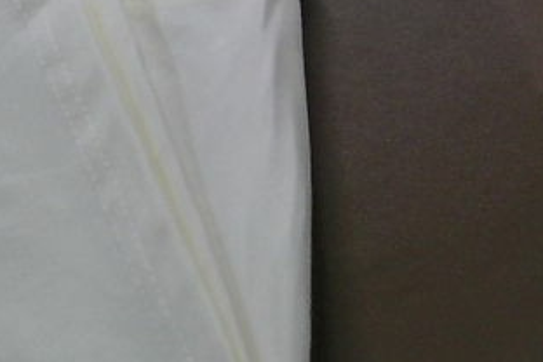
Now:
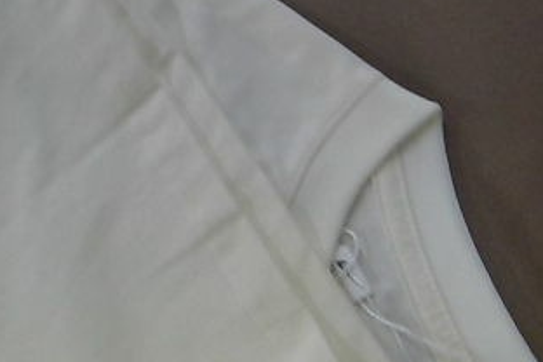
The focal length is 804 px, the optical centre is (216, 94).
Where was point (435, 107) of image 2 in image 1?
out of view
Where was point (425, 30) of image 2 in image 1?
out of view
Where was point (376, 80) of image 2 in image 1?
out of view
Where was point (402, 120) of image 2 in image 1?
out of view
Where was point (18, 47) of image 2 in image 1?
out of view
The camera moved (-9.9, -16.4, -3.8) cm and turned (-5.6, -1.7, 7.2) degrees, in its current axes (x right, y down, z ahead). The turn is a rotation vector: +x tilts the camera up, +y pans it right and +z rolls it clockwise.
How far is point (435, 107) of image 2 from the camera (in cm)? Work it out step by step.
Match in image 1: out of view, so can't triangulate
Depth by eye ≈ 27.5 cm
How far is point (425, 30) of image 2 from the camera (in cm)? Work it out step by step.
Match in image 1: out of view, so can't triangulate
Depth by eye ≈ 27.9 cm
